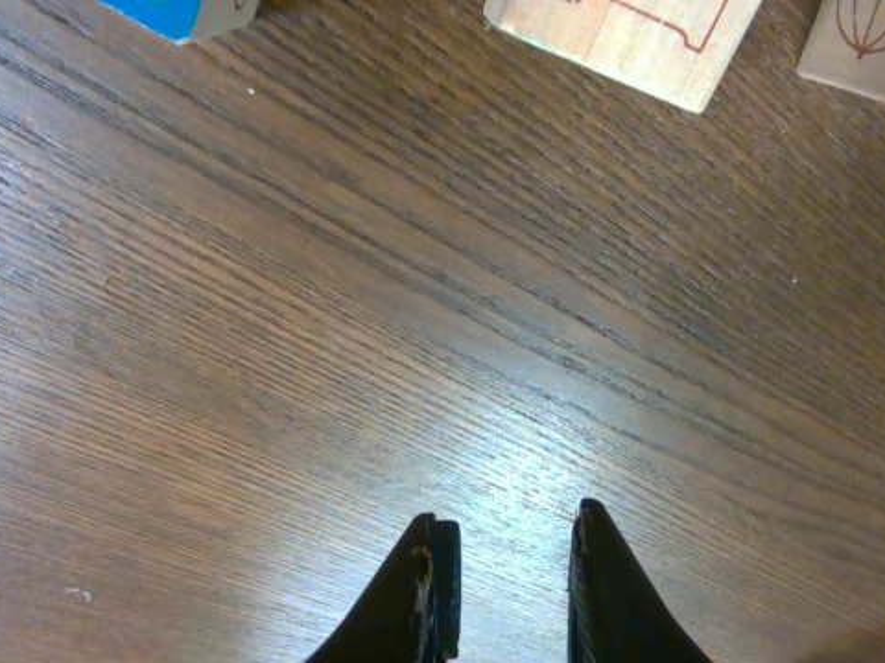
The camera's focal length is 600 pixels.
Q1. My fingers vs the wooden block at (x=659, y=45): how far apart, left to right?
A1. Roughly 0.022 m to the right for the wooden block at (x=659, y=45).

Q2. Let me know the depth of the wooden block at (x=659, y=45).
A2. Its depth is about 0.077 m.

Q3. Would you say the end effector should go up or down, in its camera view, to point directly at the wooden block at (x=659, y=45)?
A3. Up.

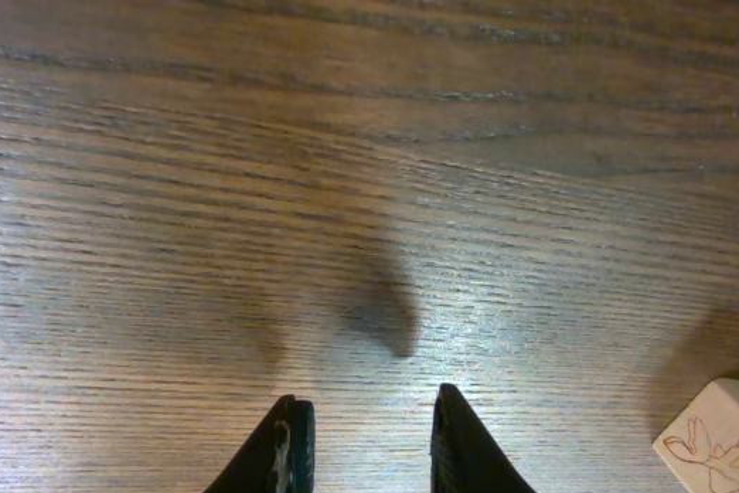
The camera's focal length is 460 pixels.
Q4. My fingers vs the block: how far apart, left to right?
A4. Roughly 0.100 m to the right for the block.

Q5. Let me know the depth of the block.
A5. Its depth is about 0.120 m.

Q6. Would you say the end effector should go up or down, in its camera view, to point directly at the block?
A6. Down.

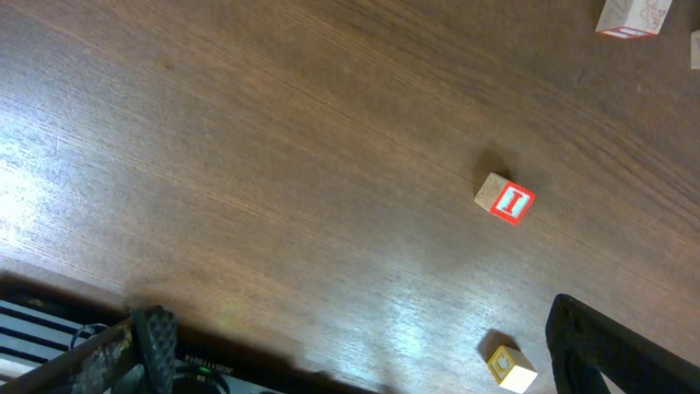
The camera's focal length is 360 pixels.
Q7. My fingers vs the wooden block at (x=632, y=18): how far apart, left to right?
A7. Roughly 0.207 m to the right for the wooden block at (x=632, y=18).

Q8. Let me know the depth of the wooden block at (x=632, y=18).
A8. Its depth is about 0.257 m.

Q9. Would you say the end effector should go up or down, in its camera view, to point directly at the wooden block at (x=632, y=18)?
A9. Up.

